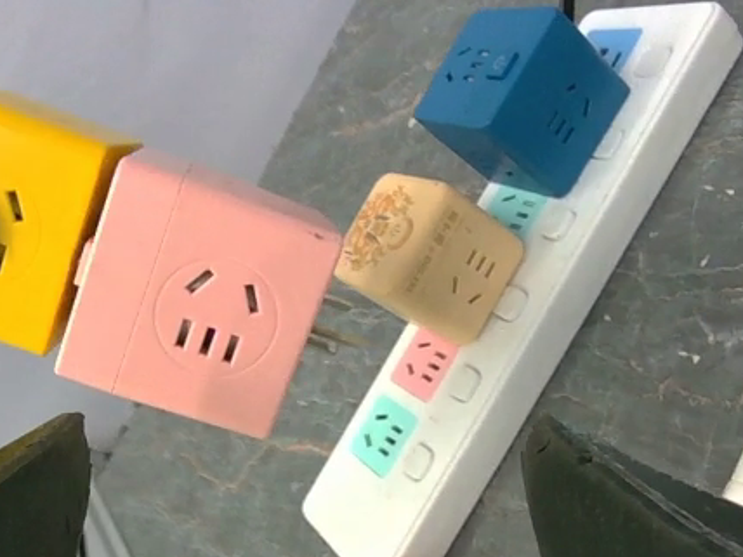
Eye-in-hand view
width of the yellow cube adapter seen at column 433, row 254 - 7.5cm
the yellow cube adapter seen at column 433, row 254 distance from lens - 31.9cm
